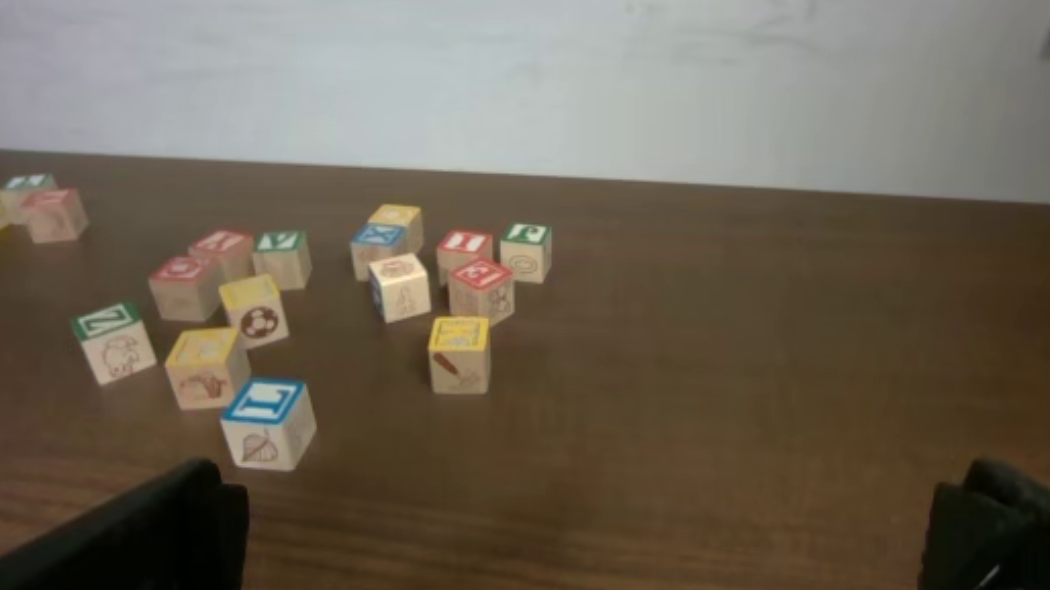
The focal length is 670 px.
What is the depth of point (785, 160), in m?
0.607
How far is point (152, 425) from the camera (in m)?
0.342
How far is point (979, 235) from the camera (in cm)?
54.7
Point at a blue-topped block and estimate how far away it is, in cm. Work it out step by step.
Pixel: (266, 419)
Opposite edges: (221, 424), (315, 424)
Span in the image = 315 - 221 = 94 px
Real span ≈ 4.3 cm
Distance = focal length × real span / span in the image = 670 × 4.3 / 94 = 30.6 cm
